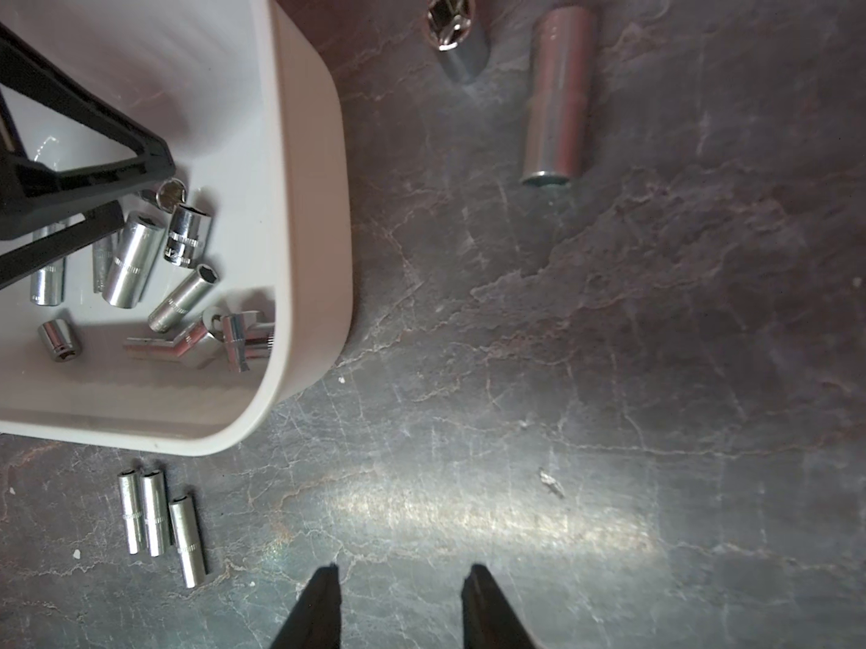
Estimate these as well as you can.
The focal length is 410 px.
What lateral and vertical jog brings the TCP onto the line toward the longer silver socket near (x=567, y=26)?

5.2 cm right, then 11.7 cm up

TCP to the thin socket near (x=197, y=285), side/vertical/depth components?

10.2 cm left, then 2.6 cm up, then 13.9 cm forward

Up or down in the image to point at the short shiny socket near (x=189, y=226)?

up

What's the fingertip-to-target distance if the target is the long socket near (x=152, y=481)?

roughly 20.7 cm

Side of the short shiny socket near (x=189, y=226) with respect to the end effector: left or right?

left

Guess how far the longer silver socket near (x=567, y=26) is from the lens.

roughly 12.6 cm

Forward gap along the gripper's axis between gripper tips and the short shiny socket near (x=189, y=226)?

roughly 14.4 cm

